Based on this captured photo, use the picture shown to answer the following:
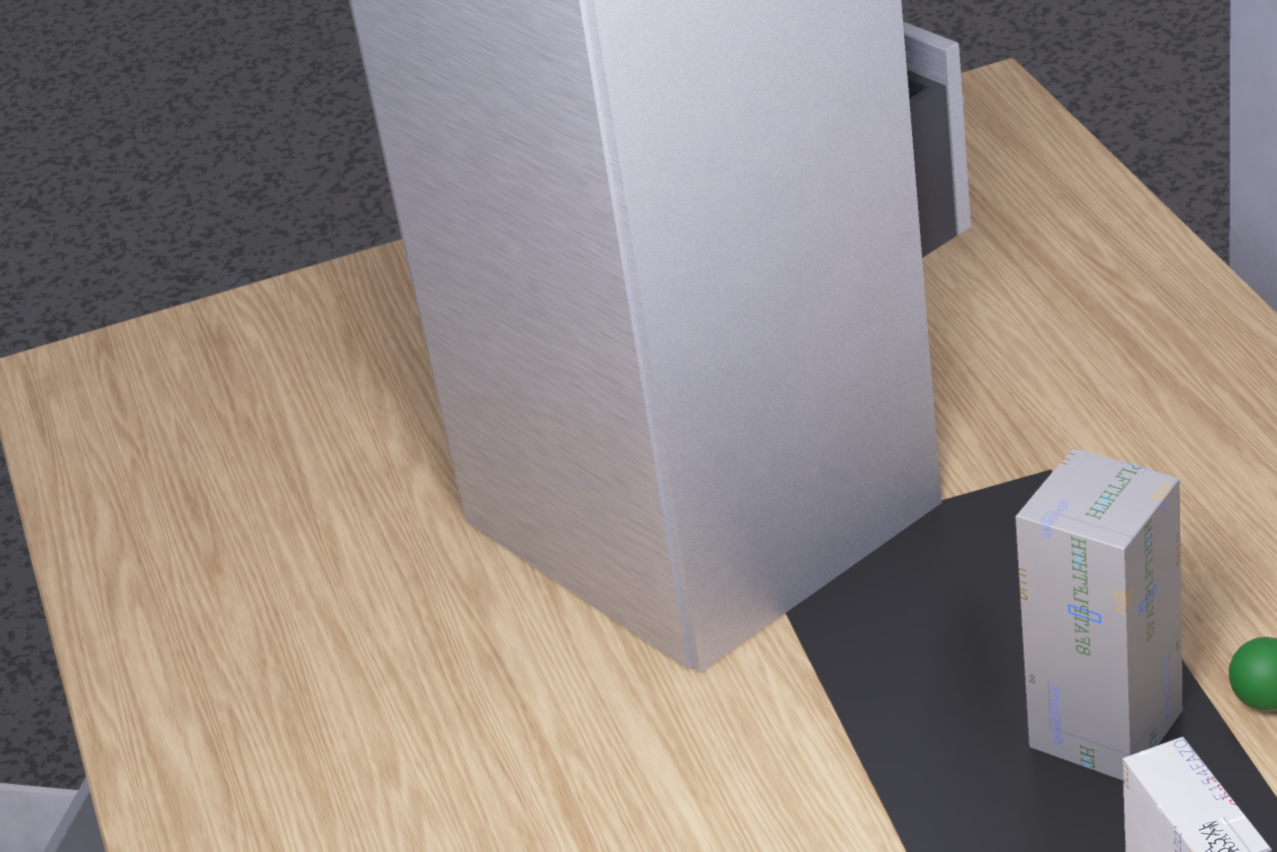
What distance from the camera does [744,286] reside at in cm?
161.6

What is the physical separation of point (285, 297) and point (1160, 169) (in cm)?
172.6

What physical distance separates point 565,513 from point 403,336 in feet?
1.269

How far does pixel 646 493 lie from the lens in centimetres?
166.4

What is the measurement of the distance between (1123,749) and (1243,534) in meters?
0.253

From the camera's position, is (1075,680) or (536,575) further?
(536,575)

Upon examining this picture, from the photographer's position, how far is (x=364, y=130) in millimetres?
3933

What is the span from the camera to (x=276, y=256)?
368.0 cm

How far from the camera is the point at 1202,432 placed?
1872mm

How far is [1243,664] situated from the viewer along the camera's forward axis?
1.622 m

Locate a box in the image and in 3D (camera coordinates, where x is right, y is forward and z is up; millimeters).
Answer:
[1101,610], at (270, 1533, -107)

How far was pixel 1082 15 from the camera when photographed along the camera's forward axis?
392.3 cm

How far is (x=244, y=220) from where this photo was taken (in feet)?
12.366

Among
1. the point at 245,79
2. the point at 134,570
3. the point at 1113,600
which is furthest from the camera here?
the point at 245,79

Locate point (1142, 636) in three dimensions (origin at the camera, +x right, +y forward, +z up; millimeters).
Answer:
(298, 1555, -124)

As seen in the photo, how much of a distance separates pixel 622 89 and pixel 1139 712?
48.9 centimetres

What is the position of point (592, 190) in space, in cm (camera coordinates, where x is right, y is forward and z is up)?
(-2.7, 153.3, 13.8)

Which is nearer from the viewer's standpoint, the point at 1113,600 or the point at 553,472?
the point at 1113,600
